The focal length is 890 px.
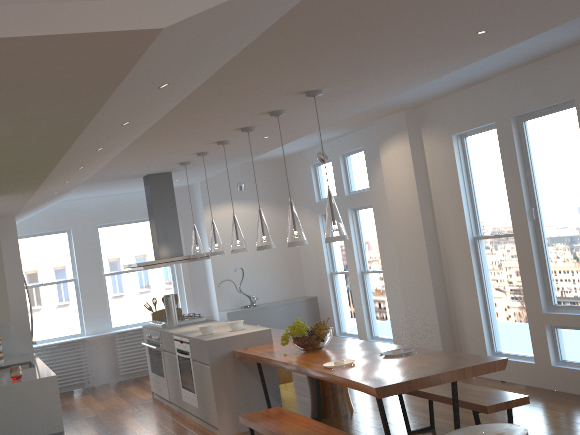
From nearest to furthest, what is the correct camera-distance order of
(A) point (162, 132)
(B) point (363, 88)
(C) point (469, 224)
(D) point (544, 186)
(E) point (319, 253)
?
(B) point (363, 88) → (A) point (162, 132) → (D) point (544, 186) → (C) point (469, 224) → (E) point (319, 253)

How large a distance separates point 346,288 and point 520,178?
4.33 m

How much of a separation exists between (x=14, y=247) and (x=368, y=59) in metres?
5.69

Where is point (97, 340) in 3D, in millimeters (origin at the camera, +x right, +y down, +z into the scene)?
(-2619, 1671, 12148)

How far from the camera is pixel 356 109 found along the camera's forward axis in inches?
275

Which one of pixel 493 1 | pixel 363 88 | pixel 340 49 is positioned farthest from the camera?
pixel 363 88

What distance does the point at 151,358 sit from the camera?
10123 millimetres

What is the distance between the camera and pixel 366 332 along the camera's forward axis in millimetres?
10901

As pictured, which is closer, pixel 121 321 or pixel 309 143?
pixel 309 143

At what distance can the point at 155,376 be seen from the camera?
395 inches

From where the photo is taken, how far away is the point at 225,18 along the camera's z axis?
2.94 m

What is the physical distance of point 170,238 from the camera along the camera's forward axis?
9.89m

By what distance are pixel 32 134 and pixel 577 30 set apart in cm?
378

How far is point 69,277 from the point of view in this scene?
40.1 feet

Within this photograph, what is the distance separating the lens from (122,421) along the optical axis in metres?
9.14

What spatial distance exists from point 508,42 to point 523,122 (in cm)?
255

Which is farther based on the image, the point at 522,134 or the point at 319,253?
the point at 319,253

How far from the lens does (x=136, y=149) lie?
7.44m

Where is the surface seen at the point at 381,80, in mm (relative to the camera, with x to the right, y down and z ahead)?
(594, -890, 5729)

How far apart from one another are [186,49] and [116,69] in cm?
32

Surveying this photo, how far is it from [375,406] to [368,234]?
3151 mm

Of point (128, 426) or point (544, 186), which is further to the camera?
point (128, 426)

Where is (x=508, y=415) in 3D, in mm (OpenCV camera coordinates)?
(1426, 1291, 5832)
